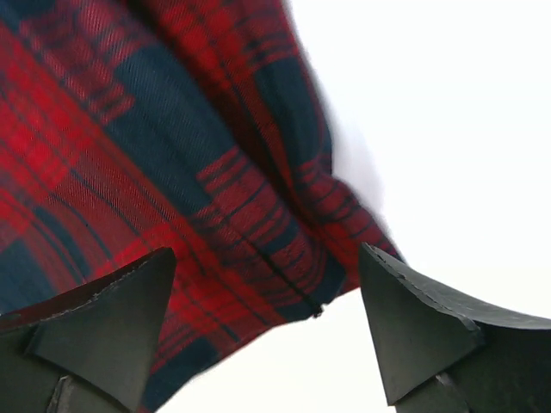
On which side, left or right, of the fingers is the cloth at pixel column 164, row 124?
Confirmed: left.
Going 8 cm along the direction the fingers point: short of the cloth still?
no
